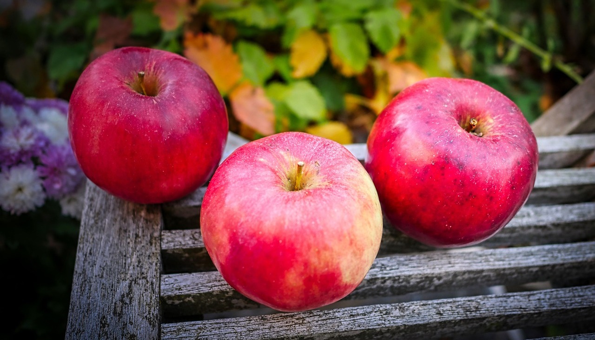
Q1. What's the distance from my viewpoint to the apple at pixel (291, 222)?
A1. 8.4 inches

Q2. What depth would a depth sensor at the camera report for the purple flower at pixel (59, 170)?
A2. 11.4 inches

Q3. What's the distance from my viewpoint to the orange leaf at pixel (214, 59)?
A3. 14.8 inches

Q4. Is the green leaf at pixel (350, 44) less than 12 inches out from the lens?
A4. No

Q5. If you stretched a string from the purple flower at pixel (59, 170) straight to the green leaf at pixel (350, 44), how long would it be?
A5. 9.7 inches

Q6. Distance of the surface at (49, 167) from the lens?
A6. 11.3 inches

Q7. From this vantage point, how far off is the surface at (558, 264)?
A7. 11.2 inches

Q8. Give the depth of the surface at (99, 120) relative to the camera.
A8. 9.4 inches

